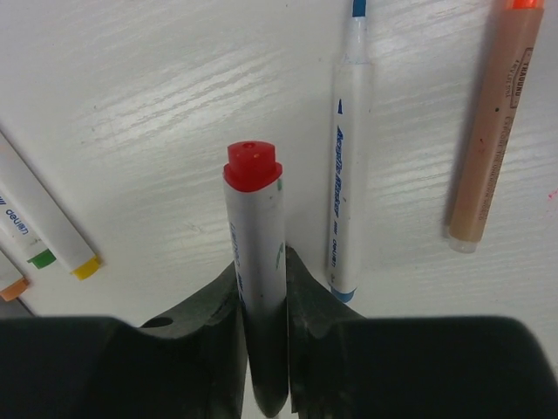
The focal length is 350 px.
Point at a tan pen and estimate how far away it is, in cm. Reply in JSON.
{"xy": [493, 131], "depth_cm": 11.2}
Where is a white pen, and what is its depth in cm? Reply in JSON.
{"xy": [253, 209], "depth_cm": 8.1}
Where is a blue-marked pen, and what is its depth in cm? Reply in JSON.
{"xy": [349, 175], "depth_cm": 12.3}
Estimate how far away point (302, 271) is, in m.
0.112
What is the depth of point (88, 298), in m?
0.172
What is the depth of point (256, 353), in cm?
10.1
